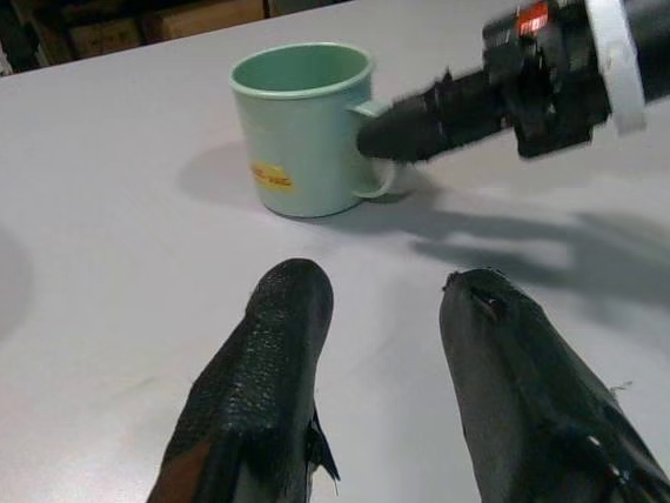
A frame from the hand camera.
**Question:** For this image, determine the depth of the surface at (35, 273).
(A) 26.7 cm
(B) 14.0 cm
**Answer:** A

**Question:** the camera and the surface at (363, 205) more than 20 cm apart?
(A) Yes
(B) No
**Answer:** A

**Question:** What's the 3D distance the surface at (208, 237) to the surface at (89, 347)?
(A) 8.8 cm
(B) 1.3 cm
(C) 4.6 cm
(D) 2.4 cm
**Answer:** A

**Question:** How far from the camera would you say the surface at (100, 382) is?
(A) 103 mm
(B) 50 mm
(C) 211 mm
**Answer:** C

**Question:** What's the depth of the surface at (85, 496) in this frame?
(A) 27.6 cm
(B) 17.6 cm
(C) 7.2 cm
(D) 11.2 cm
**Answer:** B

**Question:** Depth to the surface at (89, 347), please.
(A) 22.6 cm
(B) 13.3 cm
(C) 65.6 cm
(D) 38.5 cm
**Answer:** A

